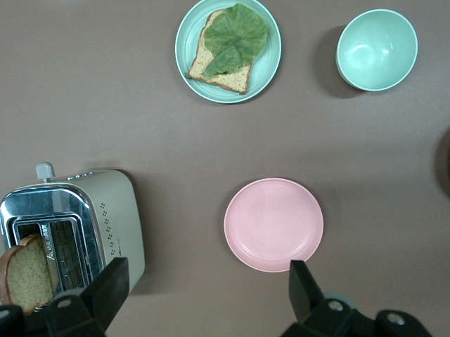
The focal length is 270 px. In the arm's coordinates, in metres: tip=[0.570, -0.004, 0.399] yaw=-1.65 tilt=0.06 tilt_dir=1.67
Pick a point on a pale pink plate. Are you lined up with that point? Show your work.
Pale pink plate: at (273, 223)
Spot straight below the gripper: (234, 182)
Offset right in the image ~ 0.080 m
Offset up in the image ~ -0.088 m
Image right, in the arm's axes = (cos(yaw), sin(yaw)) = (cos(-1.65), sin(-1.65)) = (-0.079, -0.997)
Image up, in the arm's axes = (-sin(yaw), cos(yaw)) = (0.997, -0.079)
Move = offset right * image right + offset up * image up = 0.080 * (-0.079, -0.997) + (-0.088) * (0.997, -0.079) = (-0.094, -0.073) m
Goal = tip + move = (0.570, -0.004) + (-0.094, -0.073) = (0.476, -0.077) m
Distance to move = sqrt((-0.094)**2 + (-0.073)**2) = 0.119 m
Lined up (within 0.02 m)? 0.119 >= 0.02, so no
